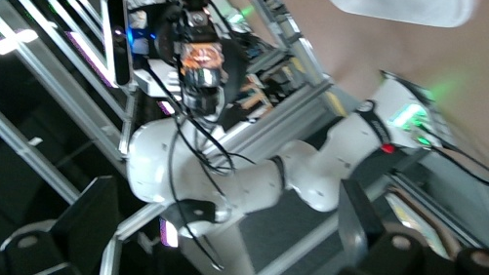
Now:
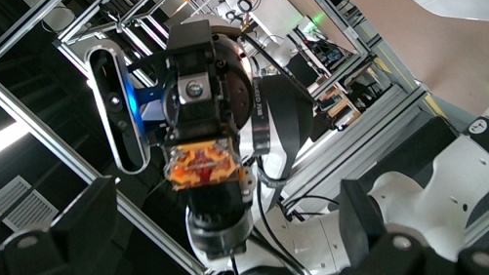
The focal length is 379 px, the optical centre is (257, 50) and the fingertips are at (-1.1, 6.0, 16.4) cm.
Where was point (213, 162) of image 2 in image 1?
[208, 57]
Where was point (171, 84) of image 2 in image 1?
[175, 18]
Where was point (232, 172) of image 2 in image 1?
[218, 63]
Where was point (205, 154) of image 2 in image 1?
[204, 52]
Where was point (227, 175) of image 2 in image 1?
[215, 64]
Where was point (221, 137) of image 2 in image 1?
[215, 42]
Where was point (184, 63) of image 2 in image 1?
[191, 4]
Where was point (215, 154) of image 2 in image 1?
[210, 52]
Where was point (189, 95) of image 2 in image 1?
[195, 21]
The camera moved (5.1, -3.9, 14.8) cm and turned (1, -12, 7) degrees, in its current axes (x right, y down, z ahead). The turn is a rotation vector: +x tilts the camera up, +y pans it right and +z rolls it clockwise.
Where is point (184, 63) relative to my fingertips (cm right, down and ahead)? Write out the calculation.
In image 1: (191, 4)
Lens distortion: small
With the camera's turn undone = (191, 4) rotated by (-1, 12, -7) degrees = (266, 15)
Parallax in x = 266 − 184 = 82 px
Pixels from centre = 266 − 257 = 9 px
Depth = (focal length × move right − pixels from centre × move ahead) / parallax = (379 × 5.1 − 9 × 14.8) / 82 = (1932.9 − 133.2) / 82 = 1799.7 / 82 = 21.9 cm
Right of the camera = (x − centre x) × depth / focal length = (184 − 257) × 21.9 / 379 = -4.2 cm
Down from the camera = (y − centre y) × depth / focal length = (63 − 50) × 21.9 / 379 = 0.8 cm
Offset = (right, down, depth) − fingertips = (-4.2, 0.8, 21.9) − (-1.1, 6.0, 16.4) = (-3.1, -5.2, 5.5) cm
Would closing now pinch that exact spot? no
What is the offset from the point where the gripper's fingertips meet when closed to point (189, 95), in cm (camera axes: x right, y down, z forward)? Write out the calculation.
In image 1: (195, 21)
Lens distortion: small
With the camera's turn undone = (195, 21) rotated by (-1, 12, -7) degrees = (272, 31)
Parallax in x = 272 − 189 = 83 px
Pixels from centre = 272 − 257 = 15 px
Depth = (focal length × move right − pixels from centre × move ahead) / parallax = (379 × 5.1 − 15 × 14.8) / 83 = (1932.9 − 222) / 83 = 1710.9 / 83 = 20.6 cm
Right of the camera = (x − centre x) × depth / focal length = (189 − 257) × 20.6 / 379 = -3.7 cm
Down from the camera = (y − centre y) × depth / focal length = (95 − 50) × 20.6 / 379 = 2.4 cm
Offset = (right, down, depth) − fingertips = (-3.7, 2.4, 20.6) − (-1.1, 6.0, 16.4) = (-2.6, -3.6, 4.2) cm
Would closing now pinch that exact spot? no
